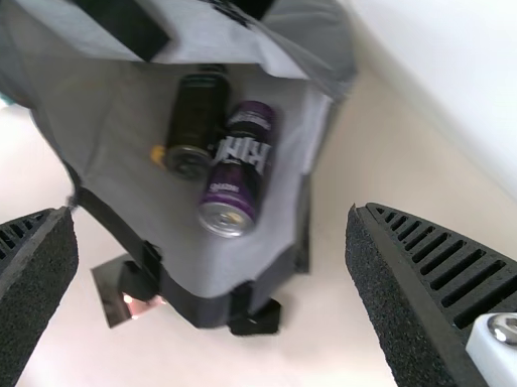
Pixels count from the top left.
the can @ (229,207) z distance from camera: 37.1 cm
gripper opening for the can @ (229,207): 5.4 cm
